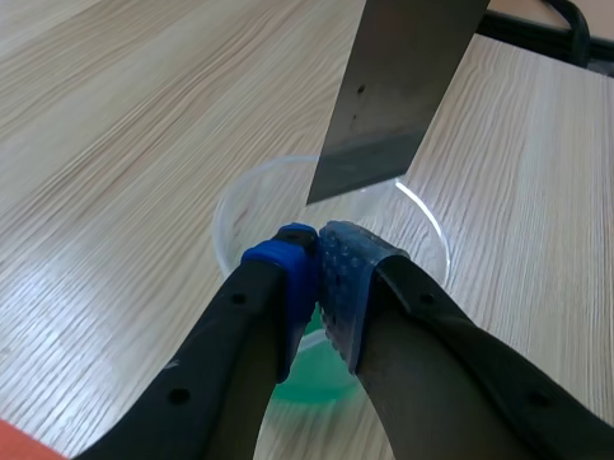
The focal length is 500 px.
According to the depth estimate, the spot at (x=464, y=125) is 417 millimetres from the camera.
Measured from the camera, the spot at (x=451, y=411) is 78 millimetres away.
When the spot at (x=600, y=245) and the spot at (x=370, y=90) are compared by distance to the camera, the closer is the spot at (x=370, y=90).
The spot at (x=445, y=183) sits 364 millimetres from the camera.
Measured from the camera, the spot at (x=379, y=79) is 140 millimetres away.
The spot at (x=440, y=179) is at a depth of 366 millimetres.
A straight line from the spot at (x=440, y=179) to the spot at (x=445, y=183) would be 5 millimetres long.
